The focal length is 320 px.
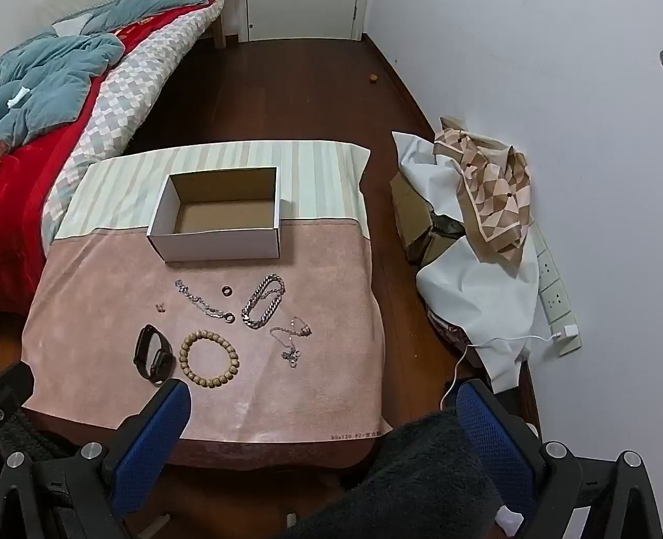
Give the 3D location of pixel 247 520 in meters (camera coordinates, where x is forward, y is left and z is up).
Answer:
(0.562, 0.200, -0.595)

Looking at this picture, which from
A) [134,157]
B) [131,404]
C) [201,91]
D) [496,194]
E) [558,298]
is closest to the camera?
[131,404]

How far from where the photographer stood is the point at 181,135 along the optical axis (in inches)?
47.69

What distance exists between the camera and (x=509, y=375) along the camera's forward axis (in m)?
0.676

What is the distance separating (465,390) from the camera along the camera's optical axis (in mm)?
97

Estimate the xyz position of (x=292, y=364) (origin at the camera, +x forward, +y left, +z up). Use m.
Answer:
(0.367, 0.047, -0.113)

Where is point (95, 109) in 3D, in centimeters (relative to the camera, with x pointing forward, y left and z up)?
(58.5, 61.4, 43.8)

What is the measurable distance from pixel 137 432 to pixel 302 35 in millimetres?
2567

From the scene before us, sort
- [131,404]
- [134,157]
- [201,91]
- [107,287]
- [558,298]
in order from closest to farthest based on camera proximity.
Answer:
1. [131,404]
2. [107,287]
3. [134,157]
4. [558,298]
5. [201,91]

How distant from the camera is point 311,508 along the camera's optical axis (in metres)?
0.597

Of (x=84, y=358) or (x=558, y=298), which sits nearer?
(x=84, y=358)

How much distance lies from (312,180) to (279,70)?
1.484 m

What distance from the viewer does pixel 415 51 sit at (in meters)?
1.248

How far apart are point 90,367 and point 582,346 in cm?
94.3

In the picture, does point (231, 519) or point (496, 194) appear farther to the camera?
point (496, 194)

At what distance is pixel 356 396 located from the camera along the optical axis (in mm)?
354

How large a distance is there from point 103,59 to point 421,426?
1.220 meters

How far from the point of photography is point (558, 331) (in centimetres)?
63.0

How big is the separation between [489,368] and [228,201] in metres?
0.663

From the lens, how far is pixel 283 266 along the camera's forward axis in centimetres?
43.4

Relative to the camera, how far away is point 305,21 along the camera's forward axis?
1.787 metres

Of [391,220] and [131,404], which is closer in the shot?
[131,404]

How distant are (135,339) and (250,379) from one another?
0.558ft
